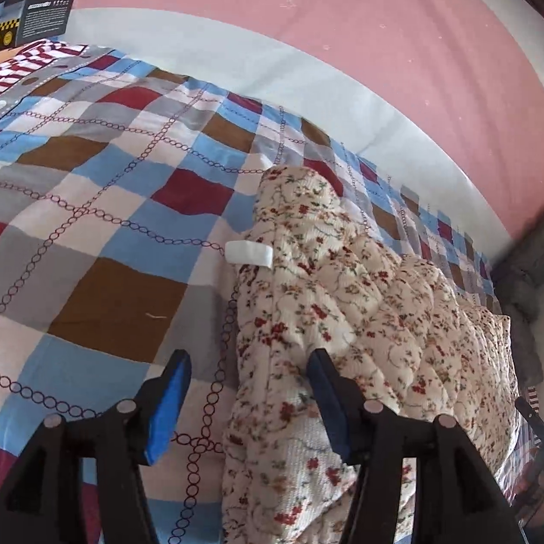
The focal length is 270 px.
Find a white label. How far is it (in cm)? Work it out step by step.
Pixel: (250, 252)
Edges: (224, 251), (273, 255)
Size in the image = √((273 - 224)² + (255 - 251)²) = 49 px
Real size ≈ 3.0 cm
Distance from the camera = focal length · real size / size in the image = 270 · 3.0 / 49 = 16.5 cm
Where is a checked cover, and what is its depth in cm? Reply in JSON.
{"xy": [58, 248], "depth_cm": 15.7}
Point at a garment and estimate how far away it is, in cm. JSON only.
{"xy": [360, 291], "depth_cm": 15.5}
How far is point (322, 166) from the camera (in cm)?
39.4
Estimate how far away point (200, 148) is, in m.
0.295
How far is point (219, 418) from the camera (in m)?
0.145
